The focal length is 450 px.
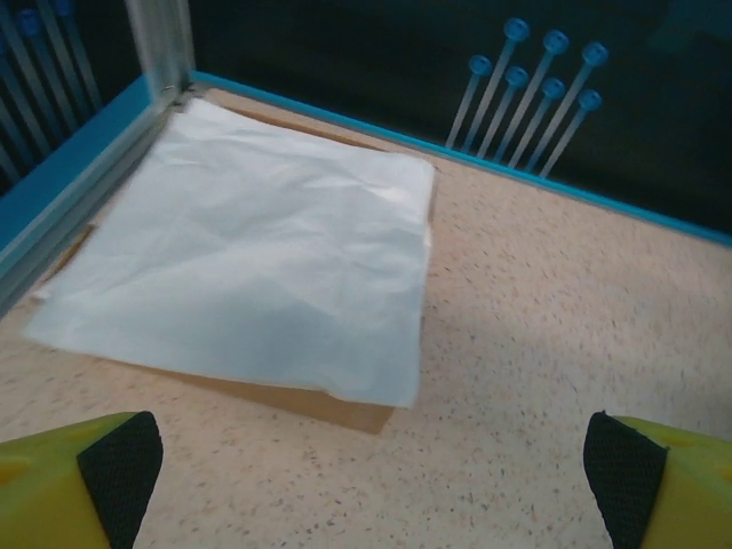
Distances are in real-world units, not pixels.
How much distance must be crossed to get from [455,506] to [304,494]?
3.57 inches

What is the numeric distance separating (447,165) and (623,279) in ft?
0.661

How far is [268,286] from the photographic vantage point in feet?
0.854

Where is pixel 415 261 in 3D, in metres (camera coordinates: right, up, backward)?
(0.032, 0.008, -0.290)

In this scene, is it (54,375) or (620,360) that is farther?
(620,360)

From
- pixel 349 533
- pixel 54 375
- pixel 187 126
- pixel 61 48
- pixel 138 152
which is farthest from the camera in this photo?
pixel 138 152

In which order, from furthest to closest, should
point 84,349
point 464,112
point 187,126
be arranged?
point 464,112 → point 187,126 → point 84,349

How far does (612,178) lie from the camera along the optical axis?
481 mm

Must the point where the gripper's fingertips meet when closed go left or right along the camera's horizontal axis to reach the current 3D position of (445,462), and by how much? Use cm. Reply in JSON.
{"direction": "right", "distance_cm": 4.9}

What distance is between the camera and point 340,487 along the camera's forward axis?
261mm

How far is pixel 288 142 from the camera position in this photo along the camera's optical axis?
0.345 metres

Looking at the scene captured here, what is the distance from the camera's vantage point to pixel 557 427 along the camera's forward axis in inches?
12.15

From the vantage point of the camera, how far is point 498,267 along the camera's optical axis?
0.390m

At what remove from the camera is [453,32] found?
16.13 inches

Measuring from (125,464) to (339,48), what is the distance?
450 millimetres

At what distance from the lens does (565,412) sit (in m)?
0.316

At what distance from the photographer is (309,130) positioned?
1.483ft

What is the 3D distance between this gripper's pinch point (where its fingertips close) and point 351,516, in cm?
19.1

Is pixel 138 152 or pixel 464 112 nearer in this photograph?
pixel 138 152

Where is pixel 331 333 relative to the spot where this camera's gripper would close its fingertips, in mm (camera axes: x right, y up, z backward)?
(-21, 1, -156)

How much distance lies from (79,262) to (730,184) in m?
0.583

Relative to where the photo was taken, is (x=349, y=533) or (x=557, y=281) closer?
(x=349, y=533)

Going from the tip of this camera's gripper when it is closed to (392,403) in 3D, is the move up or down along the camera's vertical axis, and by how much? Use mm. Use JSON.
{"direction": "down", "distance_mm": 32}

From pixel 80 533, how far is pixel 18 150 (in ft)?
1.288

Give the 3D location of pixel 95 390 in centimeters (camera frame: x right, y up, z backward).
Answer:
(-16.5, -7.1, -26.9)

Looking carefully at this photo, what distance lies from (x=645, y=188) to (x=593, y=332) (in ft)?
0.713

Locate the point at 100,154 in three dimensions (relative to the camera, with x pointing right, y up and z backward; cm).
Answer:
(-24.3, 10.9, -40.3)
